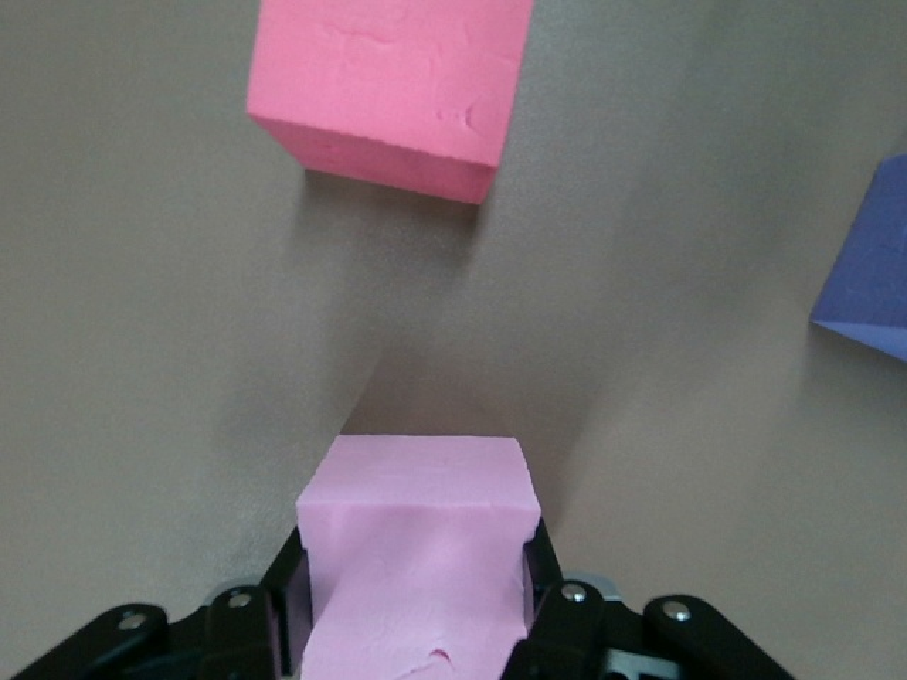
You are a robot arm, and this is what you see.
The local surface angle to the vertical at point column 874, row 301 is 2°.
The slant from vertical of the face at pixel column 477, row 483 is 1°.
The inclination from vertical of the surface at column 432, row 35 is 89°.
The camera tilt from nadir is 6°.
